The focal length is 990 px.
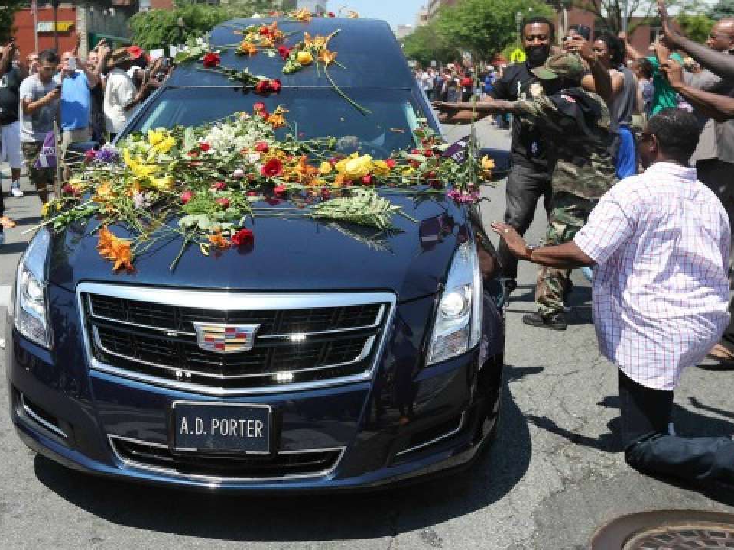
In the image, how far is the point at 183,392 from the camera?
3608 mm

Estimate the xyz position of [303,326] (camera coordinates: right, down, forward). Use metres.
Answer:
(-0.23, 0.19, 3.65)

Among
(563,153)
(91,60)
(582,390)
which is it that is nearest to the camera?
(582,390)

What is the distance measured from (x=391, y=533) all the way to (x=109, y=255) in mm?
1558

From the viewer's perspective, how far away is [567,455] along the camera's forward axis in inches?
185

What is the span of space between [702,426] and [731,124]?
137 inches

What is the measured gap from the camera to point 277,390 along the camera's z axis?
3.60 meters

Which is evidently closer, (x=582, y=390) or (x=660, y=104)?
(x=582, y=390)

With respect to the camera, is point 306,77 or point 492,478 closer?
point 492,478

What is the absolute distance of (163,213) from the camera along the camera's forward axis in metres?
4.40

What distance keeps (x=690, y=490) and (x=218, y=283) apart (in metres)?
2.27

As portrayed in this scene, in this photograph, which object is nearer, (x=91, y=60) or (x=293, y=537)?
(x=293, y=537)

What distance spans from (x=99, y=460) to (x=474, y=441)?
1.46 meters

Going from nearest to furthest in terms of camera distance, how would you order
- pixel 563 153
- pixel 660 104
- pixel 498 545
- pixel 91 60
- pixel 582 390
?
1. pixel 498 545
2. pixel 582 390
3. pixel 563 153
4. pixel 660 104
5. pixel 91 60

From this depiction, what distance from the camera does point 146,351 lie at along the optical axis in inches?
146

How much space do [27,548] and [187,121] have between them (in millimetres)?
2722

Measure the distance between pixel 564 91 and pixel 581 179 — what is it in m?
0.60

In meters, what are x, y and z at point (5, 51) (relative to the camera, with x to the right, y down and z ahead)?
(-3.69, -2.28, 10.15)

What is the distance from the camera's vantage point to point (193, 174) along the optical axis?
4.87 meters

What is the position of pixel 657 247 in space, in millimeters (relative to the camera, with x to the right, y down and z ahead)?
(1196, -112, 4031)

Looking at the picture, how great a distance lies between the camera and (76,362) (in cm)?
375

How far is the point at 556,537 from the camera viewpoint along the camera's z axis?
3.83 metres

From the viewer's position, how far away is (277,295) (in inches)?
144
